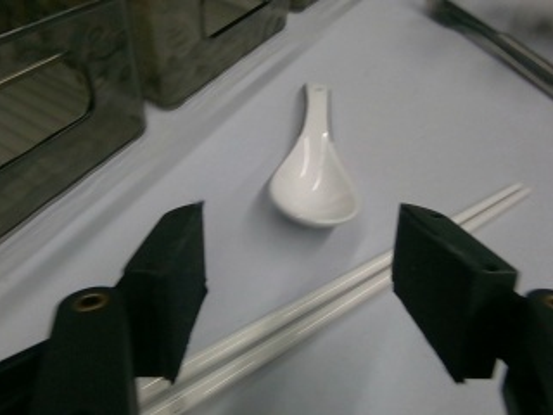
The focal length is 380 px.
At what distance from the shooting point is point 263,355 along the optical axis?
0.145 m

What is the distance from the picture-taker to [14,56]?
131mm

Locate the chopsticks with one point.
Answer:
(334,289)

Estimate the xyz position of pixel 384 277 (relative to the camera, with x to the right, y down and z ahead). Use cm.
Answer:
(5.0, 3.2, 17.3)

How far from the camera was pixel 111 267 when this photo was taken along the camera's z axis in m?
0.162

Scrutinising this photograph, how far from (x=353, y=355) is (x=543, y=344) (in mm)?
98

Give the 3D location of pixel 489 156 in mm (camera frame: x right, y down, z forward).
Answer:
(133, -32, 236)

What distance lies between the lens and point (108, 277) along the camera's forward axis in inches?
6.28

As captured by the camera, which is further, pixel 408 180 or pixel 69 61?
pixel 408 180

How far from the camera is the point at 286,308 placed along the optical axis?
0.158m

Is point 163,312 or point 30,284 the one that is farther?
point 30,284

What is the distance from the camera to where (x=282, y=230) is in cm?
18.4

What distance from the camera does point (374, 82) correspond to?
10.91 inches

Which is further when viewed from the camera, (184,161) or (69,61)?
(184,161)

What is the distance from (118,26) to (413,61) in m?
0.231

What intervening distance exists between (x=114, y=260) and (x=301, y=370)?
0.093 m

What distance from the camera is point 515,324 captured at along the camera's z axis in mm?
69

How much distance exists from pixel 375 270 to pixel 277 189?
2.34 inches
